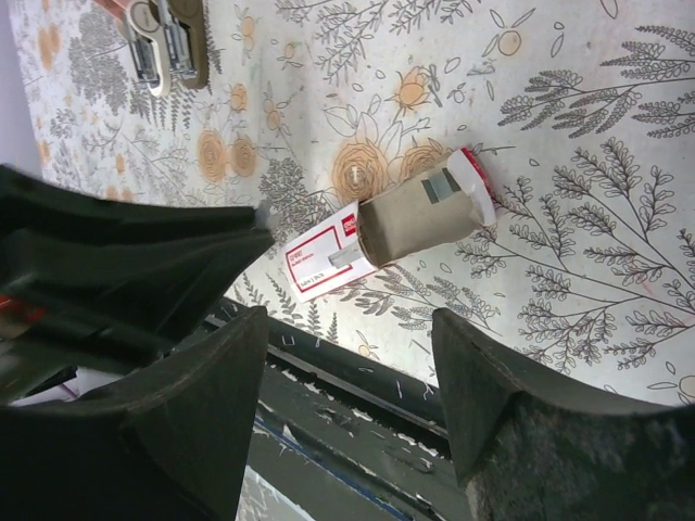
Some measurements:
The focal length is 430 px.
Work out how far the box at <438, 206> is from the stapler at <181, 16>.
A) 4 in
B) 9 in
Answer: B) 9 in
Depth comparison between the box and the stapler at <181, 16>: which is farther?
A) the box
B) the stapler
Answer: B) the stapler
